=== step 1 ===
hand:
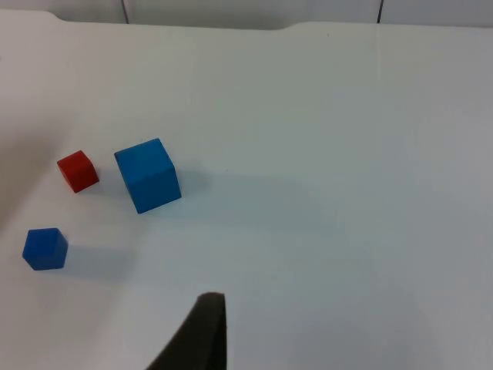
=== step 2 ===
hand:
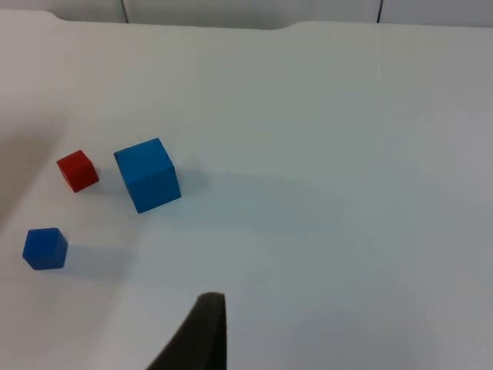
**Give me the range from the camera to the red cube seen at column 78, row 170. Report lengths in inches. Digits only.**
19.7

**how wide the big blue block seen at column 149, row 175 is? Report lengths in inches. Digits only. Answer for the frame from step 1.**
2.0

